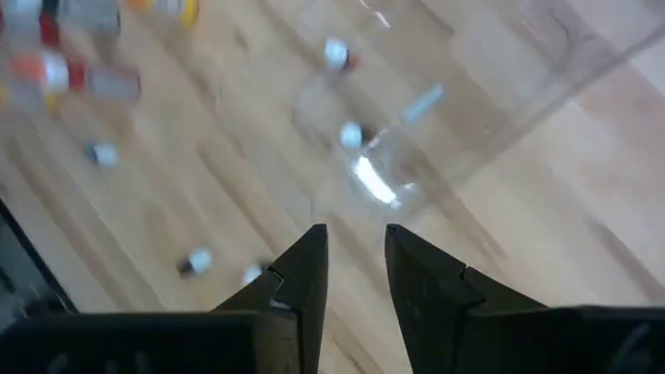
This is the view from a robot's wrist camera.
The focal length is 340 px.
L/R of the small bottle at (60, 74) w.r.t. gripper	left
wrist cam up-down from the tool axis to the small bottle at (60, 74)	up: 0.04 meters
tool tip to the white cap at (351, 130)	0.19 meters
